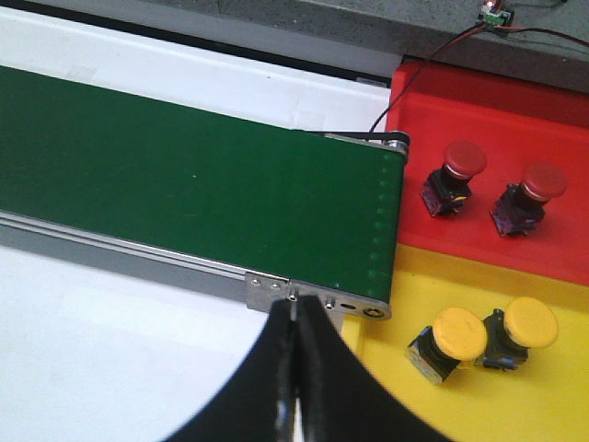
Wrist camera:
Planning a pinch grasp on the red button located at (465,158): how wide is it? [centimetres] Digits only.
3.6
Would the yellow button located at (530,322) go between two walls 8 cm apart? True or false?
True
